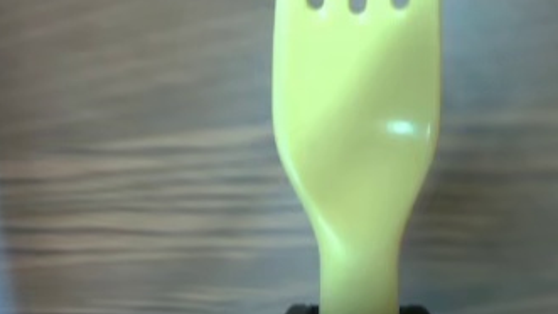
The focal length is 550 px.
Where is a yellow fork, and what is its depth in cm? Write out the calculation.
Pixel: (356, 61)
Opposite edges: (277, 140), (435, 140)
Apparent span = 435 - 277 = 158 px
Real span ~ 2.8 cm
Distance from the camera = focal length * real span / apparent span = 550 * 2.8 / 158 = 9.7 cm
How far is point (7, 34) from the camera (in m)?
0.243
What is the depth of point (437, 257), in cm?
22.3
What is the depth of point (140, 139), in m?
0.237
